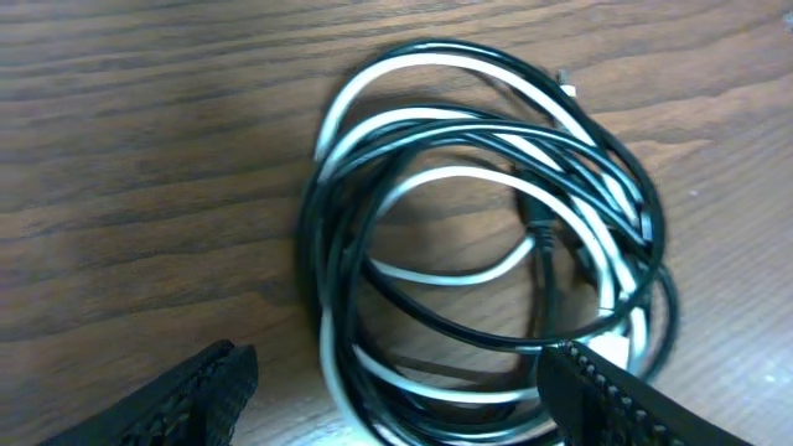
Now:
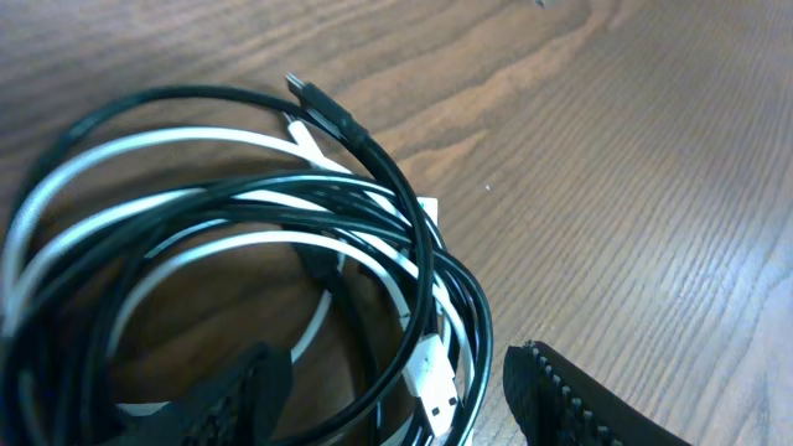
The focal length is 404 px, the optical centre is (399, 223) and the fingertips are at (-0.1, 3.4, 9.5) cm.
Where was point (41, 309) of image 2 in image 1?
[352, 168]
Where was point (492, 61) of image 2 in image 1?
[731, 76]
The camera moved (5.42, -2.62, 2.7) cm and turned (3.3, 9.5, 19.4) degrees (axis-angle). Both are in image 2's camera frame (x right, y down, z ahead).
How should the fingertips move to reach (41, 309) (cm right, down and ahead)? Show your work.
Same point in image 1: (352, 168)
Lens distortion: small
Corrected for the turn = (352, 168) rotated by (-3.3, -9.5, -19.4) degrees = (271, 220)
Shift in x = 271 - 41 = 230 px
Pixels from centre = 271 - 399 = -128 px
Depth = (focal length * move right - pixels from centre * move ahead) / shift = (404 * 5.42 - (-128) * 2.7) / 230 = (2189.68 - (-345.6)) / 230 = 2535.28 / 230 = 11.0 cm
Right of the camera ≈ -9.9 cm
Down from the camera ≈ 2.4 cm
Offset = (right, down, depth) - fingertips = (-9.9, 2.4, 11.0) - (-0.1, 3.4, 9.5) = (-9.8, -1.0, 1.5) cm
Would the fingertips close on that exact spot? no
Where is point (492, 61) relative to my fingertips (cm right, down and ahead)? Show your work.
Same point in image 1: (731, 76)
Lens distortion: small
Corrected for the turn = (731, 76) rotated by (-3.3, -9.5, -19.4) degrees = (573, 36)
Shift in x = 573 - 492 = 81 px
Pixels from centre = 573 - 399 = 174 px
Depth = (focal length * move right - pixels from centre * move ahead) / shift = (404 * 5.42 - 174 * 2.7) / 81 = (2189.68 - 469.8) / 81 = 1719.88 / 81 = 21.2 cm
Right of the camera = (x - centre x) * depth / focal length = (492 - 399) * 21.2 / 404 = 4.9 cm
Down from the camera = (y - centre y) * depth / focal length = (61 - 223) * 21.2 / 404 = -8.5 cm
Offset = (right, down, depth) - fingertips = (4.9, -8.5, 21.2) - (-0.1, 3.4, 9.5) = (5.0, -11.9, 11.7) cm
Would the fingertips close on that exact spot? no
